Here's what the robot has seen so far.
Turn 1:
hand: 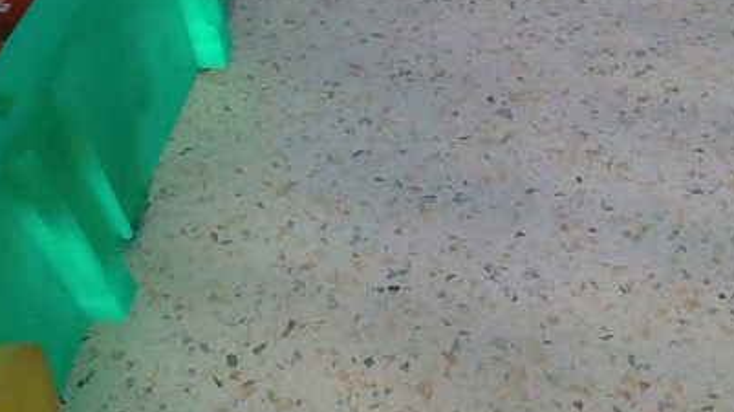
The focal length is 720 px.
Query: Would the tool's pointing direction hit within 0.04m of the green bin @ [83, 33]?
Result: No
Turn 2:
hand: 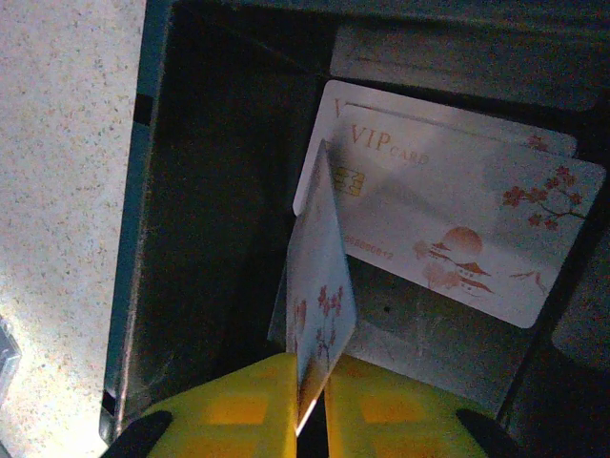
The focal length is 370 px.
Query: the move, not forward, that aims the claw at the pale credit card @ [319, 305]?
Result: Right 0.002m and up 0.017m
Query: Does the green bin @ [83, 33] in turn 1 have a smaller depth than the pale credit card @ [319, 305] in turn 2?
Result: No
